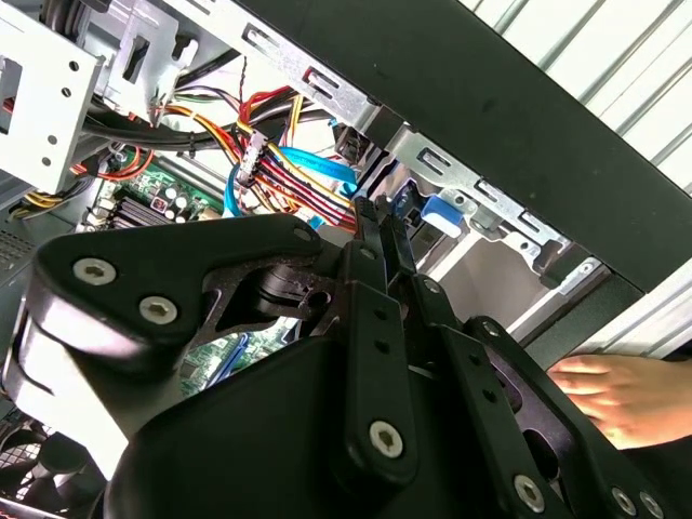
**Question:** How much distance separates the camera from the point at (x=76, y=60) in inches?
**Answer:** 5.6

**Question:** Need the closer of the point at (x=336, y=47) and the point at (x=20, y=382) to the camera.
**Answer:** point at (x=20, y=382)

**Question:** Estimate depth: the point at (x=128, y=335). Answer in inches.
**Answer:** 2.5

